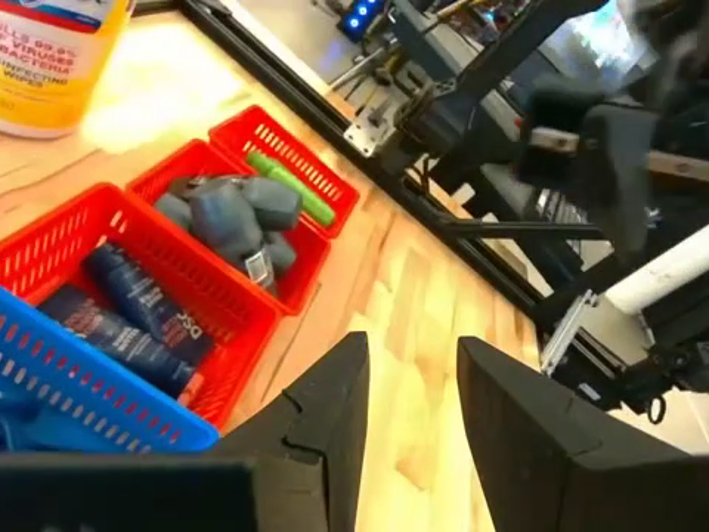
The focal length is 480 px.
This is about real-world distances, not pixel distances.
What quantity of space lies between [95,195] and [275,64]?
19.31 inches

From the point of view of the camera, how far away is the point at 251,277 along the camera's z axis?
0.370m

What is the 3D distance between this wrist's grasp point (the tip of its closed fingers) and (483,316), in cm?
62.1

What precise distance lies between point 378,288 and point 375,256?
0.191 feet

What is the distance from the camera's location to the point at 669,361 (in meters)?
0.805

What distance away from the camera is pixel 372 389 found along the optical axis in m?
0.455

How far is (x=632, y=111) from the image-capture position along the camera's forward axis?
0.722 feet

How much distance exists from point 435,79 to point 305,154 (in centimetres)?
62.2

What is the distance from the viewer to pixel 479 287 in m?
0.753

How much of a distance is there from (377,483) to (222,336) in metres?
0.174

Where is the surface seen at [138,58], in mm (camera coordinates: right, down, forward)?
(-240, -230, 537)

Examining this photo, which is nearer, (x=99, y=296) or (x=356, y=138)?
(x=99, y=296)

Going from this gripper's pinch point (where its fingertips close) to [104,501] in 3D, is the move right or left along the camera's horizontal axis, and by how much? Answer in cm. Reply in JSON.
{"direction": "left", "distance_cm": 3.3}

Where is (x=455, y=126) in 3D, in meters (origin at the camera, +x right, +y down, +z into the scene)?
(0.139, -0.192, 0.654)

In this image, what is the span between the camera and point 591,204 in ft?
0.808

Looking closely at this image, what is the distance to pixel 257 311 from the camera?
357 mm

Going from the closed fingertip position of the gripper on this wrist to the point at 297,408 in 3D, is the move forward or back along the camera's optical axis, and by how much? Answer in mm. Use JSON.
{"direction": "back", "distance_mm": 39}

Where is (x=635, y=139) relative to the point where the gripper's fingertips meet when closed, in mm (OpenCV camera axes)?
(119, -80, 111)

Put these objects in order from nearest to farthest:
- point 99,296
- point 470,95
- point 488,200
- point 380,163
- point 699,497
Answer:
point 699,497 → point 99,296 → point 470,95 → point 380,163 → point 488,200

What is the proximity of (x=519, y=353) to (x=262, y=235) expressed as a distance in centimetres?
47.8

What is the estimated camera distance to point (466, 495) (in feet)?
1.460

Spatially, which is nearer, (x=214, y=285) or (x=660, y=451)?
(x=660, y=451)

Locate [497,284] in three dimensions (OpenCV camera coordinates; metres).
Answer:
(0.239, 0.031, 0.793)

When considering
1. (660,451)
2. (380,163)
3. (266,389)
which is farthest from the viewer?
(380,163)

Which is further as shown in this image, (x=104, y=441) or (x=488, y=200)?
(x=488, y=200)

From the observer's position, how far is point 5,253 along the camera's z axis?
0.260m

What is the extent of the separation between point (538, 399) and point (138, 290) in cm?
31.5
